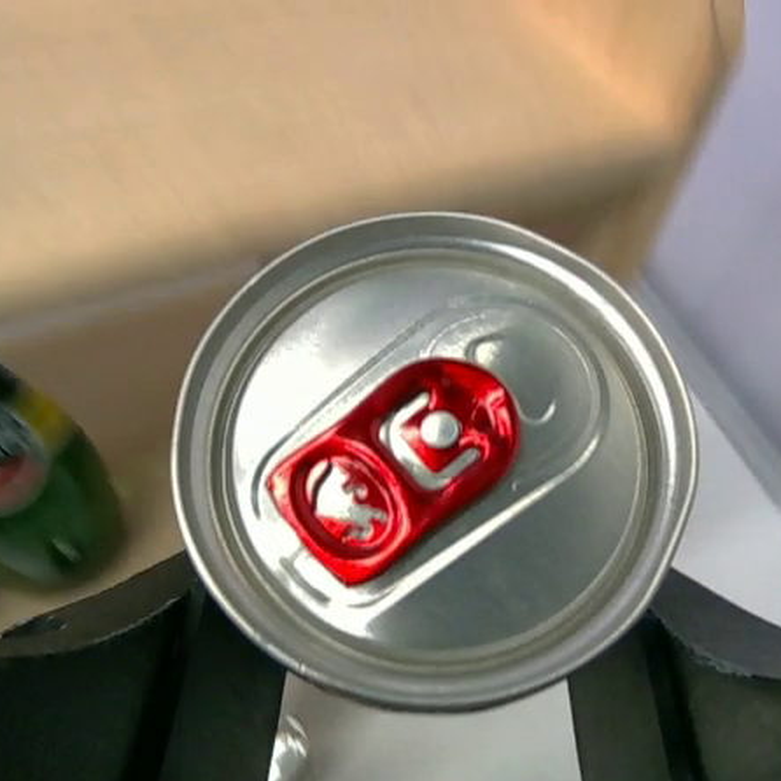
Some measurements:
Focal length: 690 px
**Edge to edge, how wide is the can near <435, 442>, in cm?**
approx. 6.4 centimeters

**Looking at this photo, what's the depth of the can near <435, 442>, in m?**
approx. 0.083 meters

